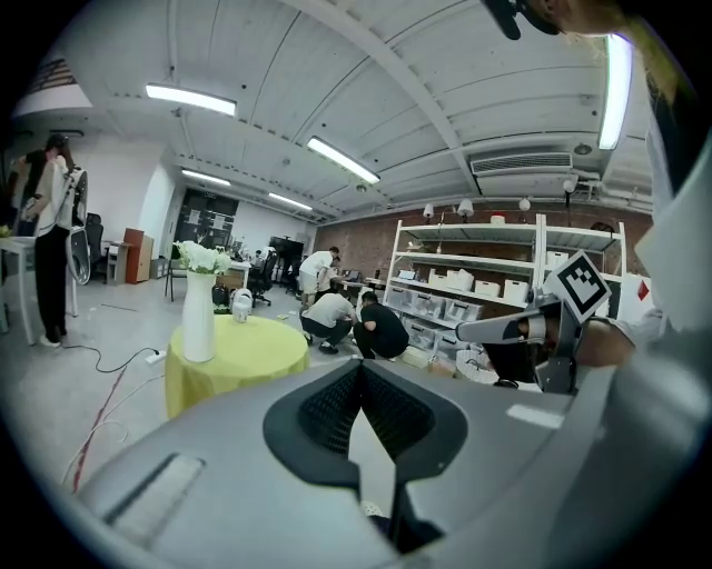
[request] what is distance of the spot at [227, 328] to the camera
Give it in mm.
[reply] It's 548 millimetres away.
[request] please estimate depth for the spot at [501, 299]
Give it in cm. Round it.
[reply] Maybe 154 centimetres.
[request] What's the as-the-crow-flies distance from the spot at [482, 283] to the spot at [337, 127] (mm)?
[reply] approx 2720 millimetres
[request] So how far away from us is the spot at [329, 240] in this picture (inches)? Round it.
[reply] The camera is 215 inches from the spot at [329, 240].
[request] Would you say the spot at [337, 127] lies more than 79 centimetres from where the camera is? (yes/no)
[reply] yes
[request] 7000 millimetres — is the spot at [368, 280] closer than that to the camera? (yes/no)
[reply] yes
